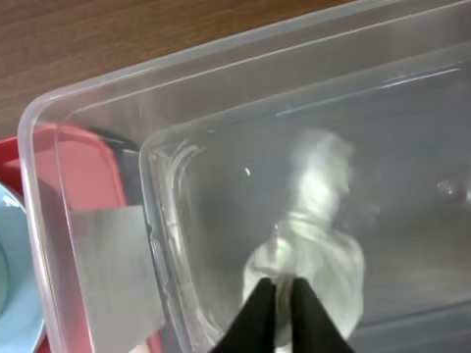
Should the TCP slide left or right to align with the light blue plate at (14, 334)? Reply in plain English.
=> Going by the photo, left.
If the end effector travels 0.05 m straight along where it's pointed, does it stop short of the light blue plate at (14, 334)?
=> yes
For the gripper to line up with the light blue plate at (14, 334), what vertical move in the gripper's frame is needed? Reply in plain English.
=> 0.139 m down relative to the gripper axis.
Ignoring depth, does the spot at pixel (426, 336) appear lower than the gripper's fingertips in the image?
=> Yes.
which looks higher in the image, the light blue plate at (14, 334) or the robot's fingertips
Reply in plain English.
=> The robot's fingertips are higher in the image.
